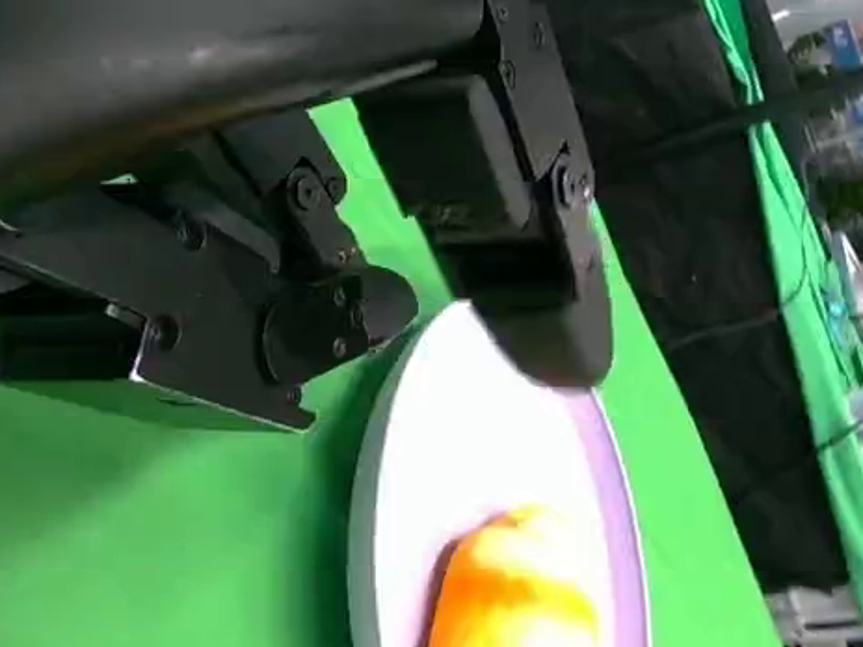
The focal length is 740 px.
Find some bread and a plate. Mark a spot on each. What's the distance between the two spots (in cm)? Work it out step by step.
Bread: pixel (514, 618), depth: about 21.2 cm
Plate: pixel (469, 443), depth: about 27.5 cm
Difference across the image: about 3.8 cm
Depth difference = 27.5 - 21.2 = 6.3 cm
Straight-line distance = sqrt(difference across the image^2 + depth difference^2) = sqrt(3.8^2 + 6.3^2) = 7.4 cm
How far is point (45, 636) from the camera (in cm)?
13.2
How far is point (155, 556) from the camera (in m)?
0.16
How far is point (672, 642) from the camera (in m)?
0.39
